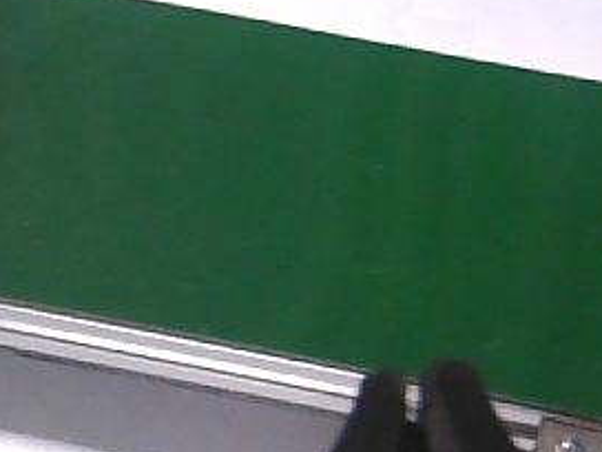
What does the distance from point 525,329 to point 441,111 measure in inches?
3.76

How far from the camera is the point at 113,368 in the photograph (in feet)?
1.081

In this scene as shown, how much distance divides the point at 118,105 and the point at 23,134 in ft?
0.106

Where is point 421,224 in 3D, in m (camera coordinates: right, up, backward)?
(0.038, 0.000, -0.343)

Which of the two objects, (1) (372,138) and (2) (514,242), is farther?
(1) (372,138)

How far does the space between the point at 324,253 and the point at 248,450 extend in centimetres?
7.6

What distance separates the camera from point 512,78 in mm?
391

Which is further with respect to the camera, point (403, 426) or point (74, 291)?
point (74, 291)

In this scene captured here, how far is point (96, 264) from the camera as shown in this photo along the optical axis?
0.332m

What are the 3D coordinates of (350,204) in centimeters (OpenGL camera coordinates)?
(1.6, 0.7, -34.9)

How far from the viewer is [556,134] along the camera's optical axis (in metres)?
0.371

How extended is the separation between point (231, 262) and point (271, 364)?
0.037 m

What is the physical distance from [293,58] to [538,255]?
12.1 centimetres

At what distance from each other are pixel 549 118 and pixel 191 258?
0.446 feet

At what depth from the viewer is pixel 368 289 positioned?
32.6cm

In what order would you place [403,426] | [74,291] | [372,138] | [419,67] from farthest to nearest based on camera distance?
[419,67], [372,138], [74,291], [403,426]

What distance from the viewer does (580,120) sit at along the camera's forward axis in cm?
37.7

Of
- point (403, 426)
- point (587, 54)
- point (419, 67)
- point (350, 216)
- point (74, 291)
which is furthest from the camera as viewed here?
point (587, 54)

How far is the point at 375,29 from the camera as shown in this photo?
0.519 meters

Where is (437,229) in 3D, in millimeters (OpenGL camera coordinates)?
(43, -1, -343)

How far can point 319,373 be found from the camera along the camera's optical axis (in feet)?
1.014

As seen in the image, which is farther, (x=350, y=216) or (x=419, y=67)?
(x=419, y=67)

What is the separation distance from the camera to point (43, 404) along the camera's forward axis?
14.92 inches
